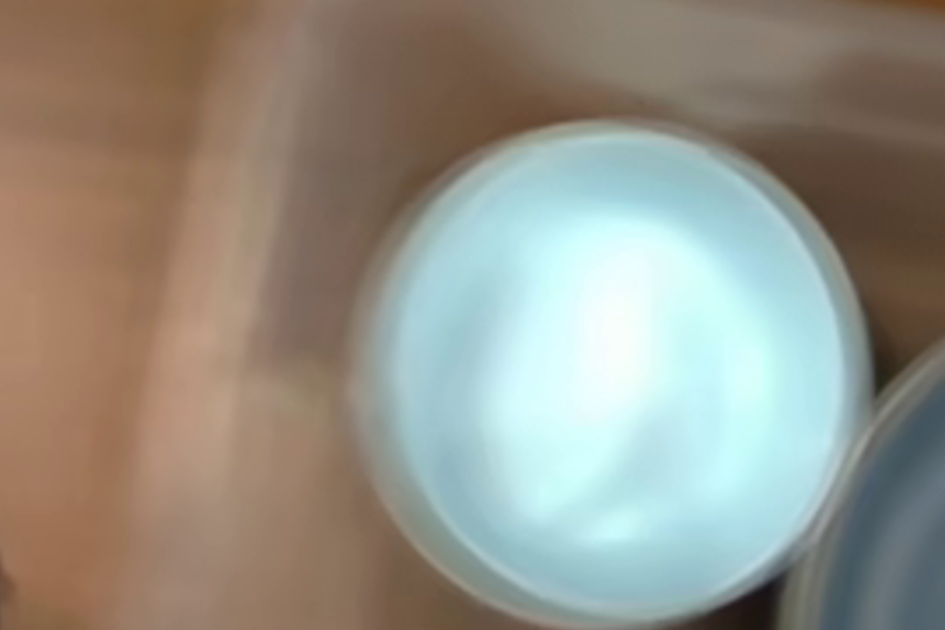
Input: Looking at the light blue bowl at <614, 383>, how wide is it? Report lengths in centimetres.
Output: 12.7 centimeters
